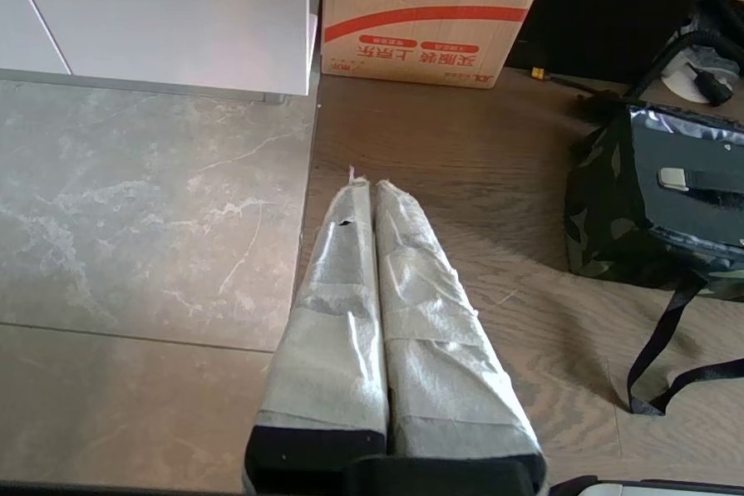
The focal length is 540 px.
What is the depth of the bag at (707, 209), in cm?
75.0
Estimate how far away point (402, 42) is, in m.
0.888
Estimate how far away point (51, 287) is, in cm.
76.6
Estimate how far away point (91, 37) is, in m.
0.742
